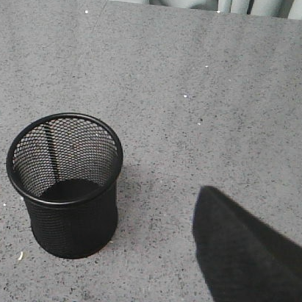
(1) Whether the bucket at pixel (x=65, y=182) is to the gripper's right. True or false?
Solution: False.
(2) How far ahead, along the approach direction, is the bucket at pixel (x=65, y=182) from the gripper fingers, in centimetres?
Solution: Estimated 21 cm.
